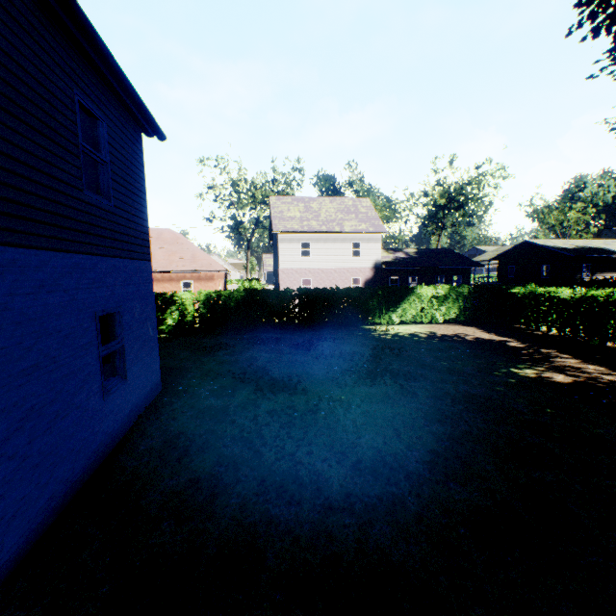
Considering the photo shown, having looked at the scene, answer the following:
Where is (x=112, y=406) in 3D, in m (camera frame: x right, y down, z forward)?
(-3.62, 1.82, 5.69)

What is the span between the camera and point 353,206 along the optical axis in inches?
1315

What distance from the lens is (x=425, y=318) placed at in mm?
19000

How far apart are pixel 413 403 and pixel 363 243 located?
973 inches

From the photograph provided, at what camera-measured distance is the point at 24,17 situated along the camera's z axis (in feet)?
12.5

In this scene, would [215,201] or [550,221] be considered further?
[550,221]

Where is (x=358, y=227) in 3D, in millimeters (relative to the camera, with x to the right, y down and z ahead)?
(4983, -7926, 30375)

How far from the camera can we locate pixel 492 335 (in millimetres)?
14789

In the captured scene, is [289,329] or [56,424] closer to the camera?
[56,424]

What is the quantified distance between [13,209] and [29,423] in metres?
2.51

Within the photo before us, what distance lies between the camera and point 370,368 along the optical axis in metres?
10.0

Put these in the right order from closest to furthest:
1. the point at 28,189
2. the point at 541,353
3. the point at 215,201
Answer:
the point at 28,189 → the point at 541,353 → the point at 215,201

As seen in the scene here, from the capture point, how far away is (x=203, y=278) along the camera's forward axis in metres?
28.3

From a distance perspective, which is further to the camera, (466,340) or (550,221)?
(550,221)

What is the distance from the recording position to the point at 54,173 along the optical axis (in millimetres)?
4273

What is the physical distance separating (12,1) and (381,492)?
777 centimetres

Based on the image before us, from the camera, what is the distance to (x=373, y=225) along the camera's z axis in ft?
101

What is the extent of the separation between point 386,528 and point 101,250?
6.22 metres

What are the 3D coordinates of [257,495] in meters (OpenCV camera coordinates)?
(-0.73, 2.69, 4.43)

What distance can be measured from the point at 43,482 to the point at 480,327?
18169 millimetres

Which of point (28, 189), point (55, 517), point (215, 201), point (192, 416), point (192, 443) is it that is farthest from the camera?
point (215, 201)

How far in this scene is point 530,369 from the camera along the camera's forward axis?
9758mm

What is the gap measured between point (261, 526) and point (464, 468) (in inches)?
129
